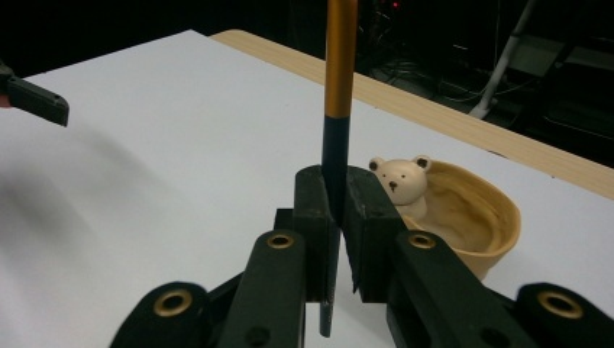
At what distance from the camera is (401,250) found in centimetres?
6.8

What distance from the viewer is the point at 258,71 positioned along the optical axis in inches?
18.42

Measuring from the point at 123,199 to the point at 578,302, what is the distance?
31.2 centimetres

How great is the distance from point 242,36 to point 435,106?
1.294ft

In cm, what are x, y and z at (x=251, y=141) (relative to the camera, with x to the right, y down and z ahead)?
(-6.1, -3.5, 34.8)

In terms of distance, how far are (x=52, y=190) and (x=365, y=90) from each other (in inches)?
15.75

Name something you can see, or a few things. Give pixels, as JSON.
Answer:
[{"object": "upright pencil", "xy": [339, 87]}]

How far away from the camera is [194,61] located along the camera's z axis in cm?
48.7

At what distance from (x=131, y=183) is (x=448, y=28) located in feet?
6.181

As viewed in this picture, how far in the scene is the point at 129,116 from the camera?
0.376m

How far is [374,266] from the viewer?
77mm

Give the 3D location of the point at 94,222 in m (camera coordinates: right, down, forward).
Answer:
(-0.178, 0.041, 0.264)

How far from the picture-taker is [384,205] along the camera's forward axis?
0.080 meters

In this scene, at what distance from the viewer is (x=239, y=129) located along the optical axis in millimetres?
362

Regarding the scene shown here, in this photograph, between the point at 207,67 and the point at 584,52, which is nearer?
the point at 207,67

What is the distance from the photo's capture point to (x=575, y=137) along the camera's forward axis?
32.22 inches

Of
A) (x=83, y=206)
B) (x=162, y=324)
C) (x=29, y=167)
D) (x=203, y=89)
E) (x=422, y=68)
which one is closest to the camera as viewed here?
(x=162, y=324)

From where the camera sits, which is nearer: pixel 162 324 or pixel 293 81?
pixel 162 324
